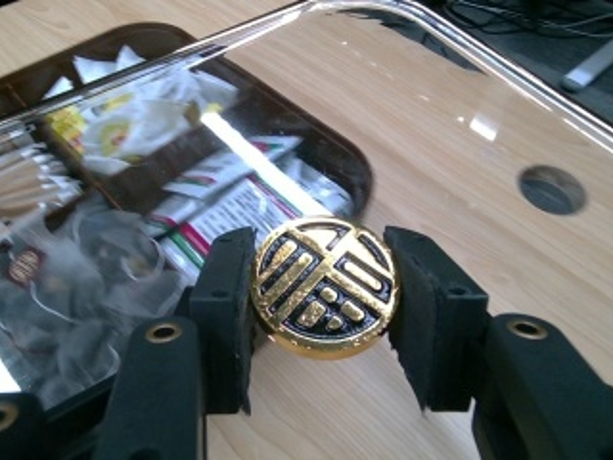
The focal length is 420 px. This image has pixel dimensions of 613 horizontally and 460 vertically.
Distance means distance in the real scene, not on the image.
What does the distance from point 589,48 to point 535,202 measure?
171.9cm

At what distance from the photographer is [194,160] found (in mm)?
263

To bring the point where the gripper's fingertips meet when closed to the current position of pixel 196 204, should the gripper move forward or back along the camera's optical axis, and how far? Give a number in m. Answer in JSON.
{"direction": "forward", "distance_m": 0.128}

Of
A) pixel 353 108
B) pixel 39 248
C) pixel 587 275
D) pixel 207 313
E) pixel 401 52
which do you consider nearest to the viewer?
pixel 207 313

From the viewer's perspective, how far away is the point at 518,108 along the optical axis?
38.2 cm

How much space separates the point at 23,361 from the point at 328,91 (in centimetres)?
31.5

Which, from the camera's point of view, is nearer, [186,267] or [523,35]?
[186,267]

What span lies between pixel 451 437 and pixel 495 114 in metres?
0.277

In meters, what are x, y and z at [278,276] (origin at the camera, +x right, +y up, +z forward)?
(-0.006, -0.010, 0.093)

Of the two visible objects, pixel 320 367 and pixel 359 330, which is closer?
pixel 359 330

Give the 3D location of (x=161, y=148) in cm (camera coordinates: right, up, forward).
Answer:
(-9.4, 5.3, 26.5)

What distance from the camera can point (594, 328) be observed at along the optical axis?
26.5 cm

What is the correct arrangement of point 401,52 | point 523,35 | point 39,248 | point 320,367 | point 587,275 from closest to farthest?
point 39,248, point 320,367, point 587,275, point 401,52, point 523,35

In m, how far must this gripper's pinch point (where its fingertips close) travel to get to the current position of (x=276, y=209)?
0.127

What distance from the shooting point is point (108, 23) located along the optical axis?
43.5 cm

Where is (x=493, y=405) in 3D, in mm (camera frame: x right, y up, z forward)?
(30, -28, 69)

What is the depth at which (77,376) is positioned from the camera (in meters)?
0.179

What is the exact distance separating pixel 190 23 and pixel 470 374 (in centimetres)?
46.4

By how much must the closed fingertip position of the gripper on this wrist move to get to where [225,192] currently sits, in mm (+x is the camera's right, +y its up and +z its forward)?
(-50, 28, 129)

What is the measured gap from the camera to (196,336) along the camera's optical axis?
0.215ft

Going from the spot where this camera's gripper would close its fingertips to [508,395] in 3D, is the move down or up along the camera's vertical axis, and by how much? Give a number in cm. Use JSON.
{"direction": "down", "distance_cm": 1.8}

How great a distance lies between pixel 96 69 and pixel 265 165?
169 mm

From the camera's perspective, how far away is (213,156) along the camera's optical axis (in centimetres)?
26.2

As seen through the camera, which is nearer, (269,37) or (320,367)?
(320,367)

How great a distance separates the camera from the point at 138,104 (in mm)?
279

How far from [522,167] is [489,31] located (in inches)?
63.55

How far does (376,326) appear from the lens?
85mm
